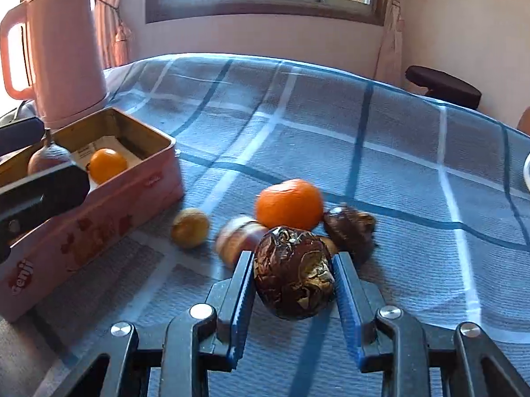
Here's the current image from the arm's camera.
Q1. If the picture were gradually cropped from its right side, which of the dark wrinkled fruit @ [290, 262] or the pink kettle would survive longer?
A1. the pink kettle

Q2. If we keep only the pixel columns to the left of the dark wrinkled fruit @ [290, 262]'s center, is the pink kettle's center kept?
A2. yes

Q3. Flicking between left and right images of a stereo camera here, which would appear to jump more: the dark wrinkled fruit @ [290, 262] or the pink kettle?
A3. the dark wrinkled fruit

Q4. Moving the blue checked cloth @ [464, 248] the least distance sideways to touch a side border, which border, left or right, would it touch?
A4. right

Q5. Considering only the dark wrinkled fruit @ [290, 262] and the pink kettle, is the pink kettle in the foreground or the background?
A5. the background

